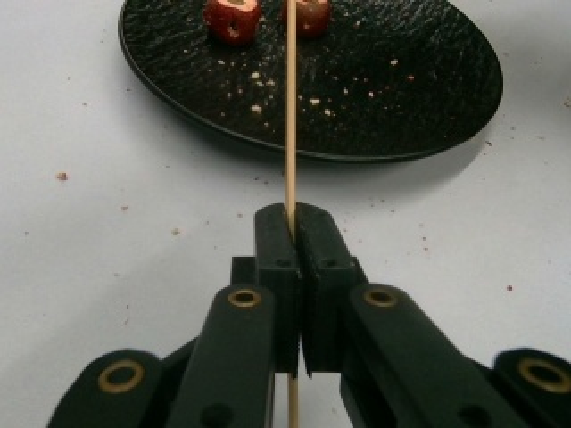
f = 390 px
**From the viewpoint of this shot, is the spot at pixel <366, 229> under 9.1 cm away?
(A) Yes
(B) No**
B

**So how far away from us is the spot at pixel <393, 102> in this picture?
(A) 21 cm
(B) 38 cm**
A

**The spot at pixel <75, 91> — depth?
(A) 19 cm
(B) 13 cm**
A

